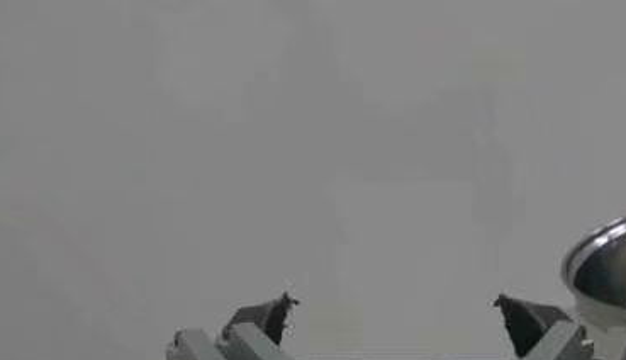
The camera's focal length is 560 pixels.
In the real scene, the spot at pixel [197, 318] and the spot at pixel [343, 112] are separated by 28.6 centimeters, point to point.
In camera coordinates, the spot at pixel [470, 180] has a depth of 63.8 centimeters.
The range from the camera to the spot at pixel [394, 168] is 63.6 centimeters.
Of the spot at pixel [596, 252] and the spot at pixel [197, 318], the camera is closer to the spot at pixel [596, 252].
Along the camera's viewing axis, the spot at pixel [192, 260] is 64.4 centimeters out.
